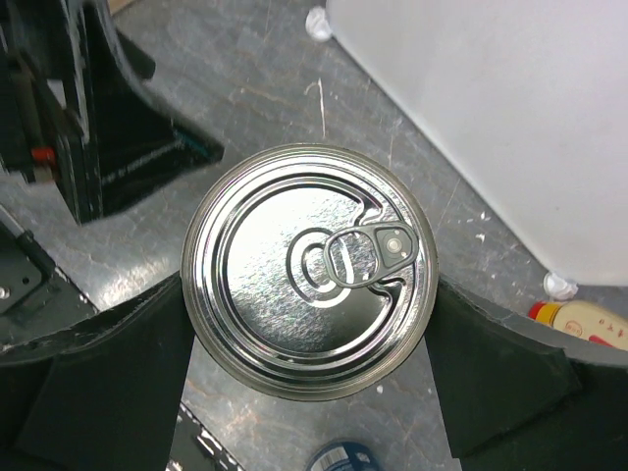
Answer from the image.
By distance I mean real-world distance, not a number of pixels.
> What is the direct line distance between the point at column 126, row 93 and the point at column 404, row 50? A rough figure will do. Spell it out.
Twenty-nine centimetres.
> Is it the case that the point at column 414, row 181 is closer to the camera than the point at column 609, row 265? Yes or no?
No.
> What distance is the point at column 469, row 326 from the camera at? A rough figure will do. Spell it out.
Ten centimetres.
